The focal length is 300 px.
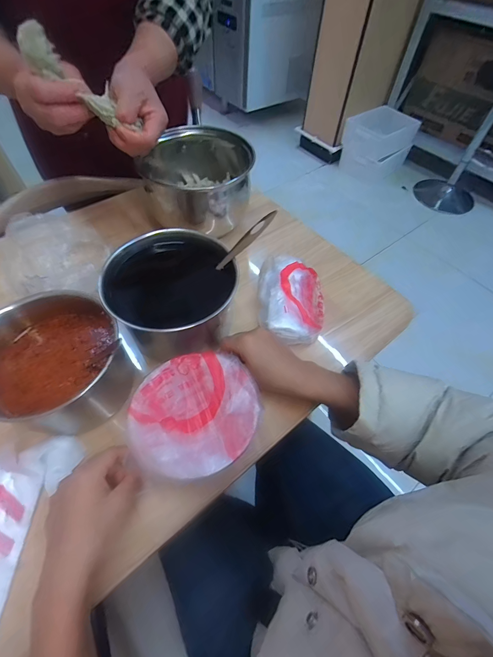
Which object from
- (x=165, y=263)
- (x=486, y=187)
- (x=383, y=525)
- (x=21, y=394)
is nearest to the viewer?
(x=383, y=525)

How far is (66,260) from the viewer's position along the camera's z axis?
530mm

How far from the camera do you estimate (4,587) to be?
11.54 inches

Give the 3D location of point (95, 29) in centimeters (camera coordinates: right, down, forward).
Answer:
(-24.9, -49.2, 49.1)

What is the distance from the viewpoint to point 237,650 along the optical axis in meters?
0.445

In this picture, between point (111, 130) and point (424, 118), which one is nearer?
point (111, 130)

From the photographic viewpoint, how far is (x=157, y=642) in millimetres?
784

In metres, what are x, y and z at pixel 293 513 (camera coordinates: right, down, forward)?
(0.089, 0.352, 0.567)

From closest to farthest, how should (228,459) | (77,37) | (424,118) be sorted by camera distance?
(228,459) → (77,37) → (424,118)

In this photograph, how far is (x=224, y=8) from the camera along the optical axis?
1.835 metres

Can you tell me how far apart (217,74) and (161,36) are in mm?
2313

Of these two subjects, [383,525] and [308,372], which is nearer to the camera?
[383,525]

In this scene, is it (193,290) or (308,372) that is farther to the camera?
(193,290)

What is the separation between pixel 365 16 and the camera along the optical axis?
5.174ft

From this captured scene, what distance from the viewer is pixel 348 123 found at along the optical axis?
185.9 centimetres

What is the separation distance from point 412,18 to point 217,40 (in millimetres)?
1218

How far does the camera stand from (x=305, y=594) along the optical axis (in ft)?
0.762

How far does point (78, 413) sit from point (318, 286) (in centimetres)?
38.4

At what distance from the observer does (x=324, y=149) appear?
203.3 cm

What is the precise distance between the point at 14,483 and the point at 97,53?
0.671m

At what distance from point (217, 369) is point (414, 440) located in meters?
0.232

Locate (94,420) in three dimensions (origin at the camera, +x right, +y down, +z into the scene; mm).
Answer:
(-204, 124, 401)

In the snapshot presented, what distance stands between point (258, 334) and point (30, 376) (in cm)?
27.7
